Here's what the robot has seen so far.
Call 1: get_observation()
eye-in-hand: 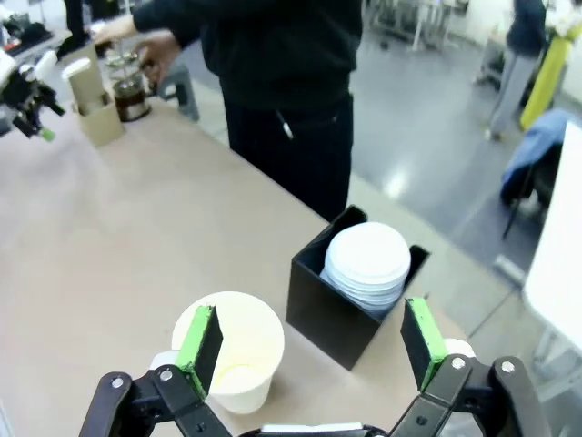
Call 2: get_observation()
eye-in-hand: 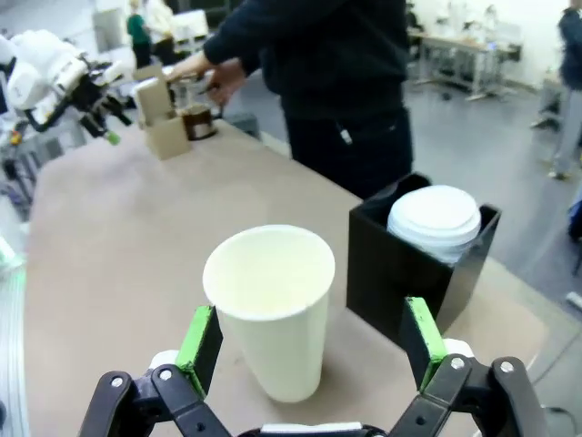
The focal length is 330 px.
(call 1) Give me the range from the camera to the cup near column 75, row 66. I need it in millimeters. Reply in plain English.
The cup near column 75, row 66 is at a depth of 598mm.
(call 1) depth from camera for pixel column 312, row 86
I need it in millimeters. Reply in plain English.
Pixel column 312, row 86 sits 577mm from the camera.
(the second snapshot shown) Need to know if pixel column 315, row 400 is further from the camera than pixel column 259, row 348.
Yep
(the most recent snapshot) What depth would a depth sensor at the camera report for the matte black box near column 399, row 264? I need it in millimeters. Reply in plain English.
The camera is separated from the matte black box near column 399, row 264 by 273mm.
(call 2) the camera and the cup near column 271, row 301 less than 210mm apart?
Nope
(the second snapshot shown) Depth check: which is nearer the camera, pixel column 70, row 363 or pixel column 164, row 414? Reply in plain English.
Comparing pixel column 70, row 363 with pixel column 164, row 414, the nearer to the camera is pixel column 164, row 414.
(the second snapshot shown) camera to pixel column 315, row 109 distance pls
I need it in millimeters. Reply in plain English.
Relative to the camera, pixel column 315, row 109 sits at a depth of 643mm.
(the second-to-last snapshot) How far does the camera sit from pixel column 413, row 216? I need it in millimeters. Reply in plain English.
Pixel column 413, row 216 sits 1800mm from the camera.
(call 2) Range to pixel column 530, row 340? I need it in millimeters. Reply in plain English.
Pixel column 530, row 340 lies at roughly 301mm from the camera.
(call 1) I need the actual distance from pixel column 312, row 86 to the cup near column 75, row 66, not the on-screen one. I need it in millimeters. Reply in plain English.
The cup near column 75, row 66 lies at a distance from pixel column 312, row 86 of about 558mm.
